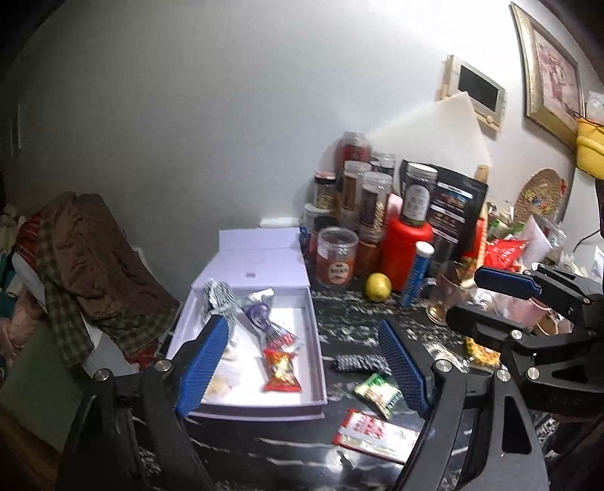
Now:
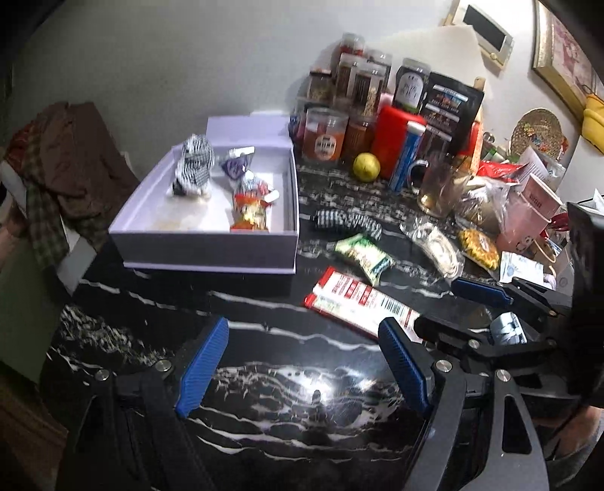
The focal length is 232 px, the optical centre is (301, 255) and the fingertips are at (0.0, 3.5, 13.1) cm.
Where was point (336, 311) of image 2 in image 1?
[358, 445]
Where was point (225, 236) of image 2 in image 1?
[261, 408]
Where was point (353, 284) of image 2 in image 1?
[370, 422]
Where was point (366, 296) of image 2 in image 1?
[381, 430]
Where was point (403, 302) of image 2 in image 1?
[412, 429]
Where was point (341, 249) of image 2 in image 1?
[360, 392]
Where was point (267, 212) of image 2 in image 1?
[294, 361]
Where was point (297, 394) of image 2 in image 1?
out of view
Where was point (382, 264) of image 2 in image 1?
[394, 400]
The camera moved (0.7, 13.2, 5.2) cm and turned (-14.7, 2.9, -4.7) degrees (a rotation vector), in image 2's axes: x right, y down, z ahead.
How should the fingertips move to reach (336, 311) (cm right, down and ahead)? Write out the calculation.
Same point in image 1: (358, 445)
Lens distortion: too large to triangulate
Estimated depth ≈ 22.9 cm
Right of the camera ≈ 3.6 cm
Down from the camera ≈ 5.6 cm
Offset = (right, down, depth) - fingertips = (3.6, 5.6, 22.9) - (0.0, 3.5, 13.1) = (3.6, 2.1, 9.8) cm
If I closed now, would that point be between the fingertips? no
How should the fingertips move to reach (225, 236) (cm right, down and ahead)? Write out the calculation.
Same point in image 1: (261, 408)
Lens distortion: too large to triangulate
Estimated depth ≈ 21.8 cm
Right of the camera ≈ -7.4 cm
Down from the camera ≈ -1.9 cm
Offset = (right, down, depth) - fingertips = (-7.4, -1.9, 21.8) - (0.0, 3.5, 13.1) = (-7.4, -5.4, 8.7) cm
If I closed now, would that point be between the fingertips? no
